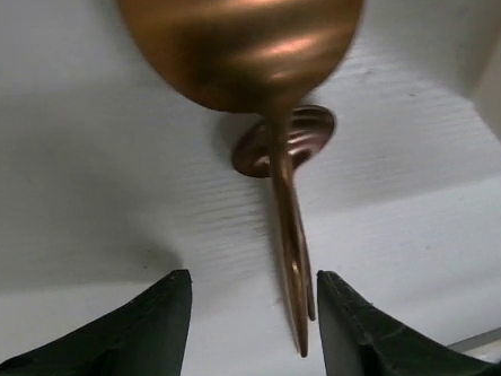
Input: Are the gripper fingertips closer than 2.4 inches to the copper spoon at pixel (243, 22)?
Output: no
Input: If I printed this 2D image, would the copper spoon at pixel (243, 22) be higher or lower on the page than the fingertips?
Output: higher
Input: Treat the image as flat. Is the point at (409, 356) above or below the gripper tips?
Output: below
